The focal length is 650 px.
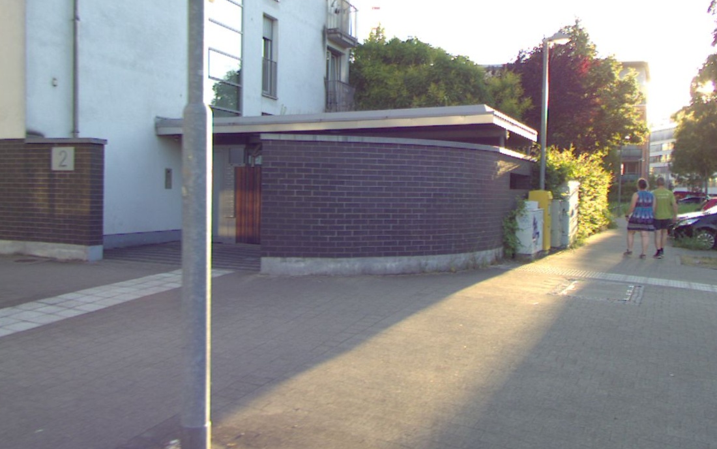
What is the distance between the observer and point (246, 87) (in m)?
17.4

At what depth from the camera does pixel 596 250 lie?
1459 cm

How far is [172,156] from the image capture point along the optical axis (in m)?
14.5

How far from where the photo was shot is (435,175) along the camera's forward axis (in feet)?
33.1

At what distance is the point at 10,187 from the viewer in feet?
35.9

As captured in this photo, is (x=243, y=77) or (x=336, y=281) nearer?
(x=336, y=281)

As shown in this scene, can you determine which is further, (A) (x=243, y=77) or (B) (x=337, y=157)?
(A) (x=243, y=77)

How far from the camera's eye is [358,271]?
9.55m

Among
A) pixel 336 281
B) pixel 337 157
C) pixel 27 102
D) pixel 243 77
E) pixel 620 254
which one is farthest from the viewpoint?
pixel 243 77

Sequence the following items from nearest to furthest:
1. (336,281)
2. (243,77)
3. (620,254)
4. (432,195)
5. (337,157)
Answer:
(336,281)
(337,157)
(432,195)
(620,254)
(243,77)

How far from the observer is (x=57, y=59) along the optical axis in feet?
37.4

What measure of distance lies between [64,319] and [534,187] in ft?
33.8

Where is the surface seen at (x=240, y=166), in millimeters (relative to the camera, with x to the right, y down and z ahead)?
(-2658, -1262, 14437)

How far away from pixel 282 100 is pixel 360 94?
7846 mm

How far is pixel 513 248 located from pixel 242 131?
19.9 ft

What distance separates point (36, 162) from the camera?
1068 centimetres

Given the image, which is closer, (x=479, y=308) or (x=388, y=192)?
(x=479, y=308)

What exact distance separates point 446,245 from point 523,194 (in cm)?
377

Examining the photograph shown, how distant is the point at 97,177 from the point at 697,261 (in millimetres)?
12290

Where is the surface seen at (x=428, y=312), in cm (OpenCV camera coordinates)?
(77, 93, 719)

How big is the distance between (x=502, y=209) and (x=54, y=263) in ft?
25.3

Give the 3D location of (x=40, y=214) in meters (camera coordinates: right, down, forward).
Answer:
(-5.42, -0.17, 10.72)

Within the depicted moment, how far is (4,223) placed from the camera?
437 inches
